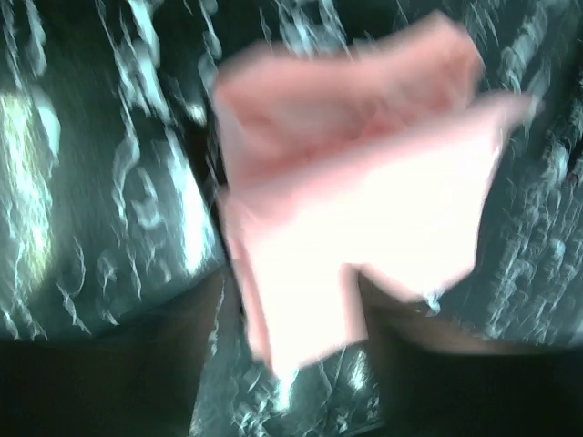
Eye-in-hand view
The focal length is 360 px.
if the hand moves 6 cm straight ahead, does it still fall short of the pink cloth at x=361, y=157
Answer: Yep.
To get my fingers lined up with the pink cloth, which way and how far do I move sideways?
Answer: 5.1 cm to the right.
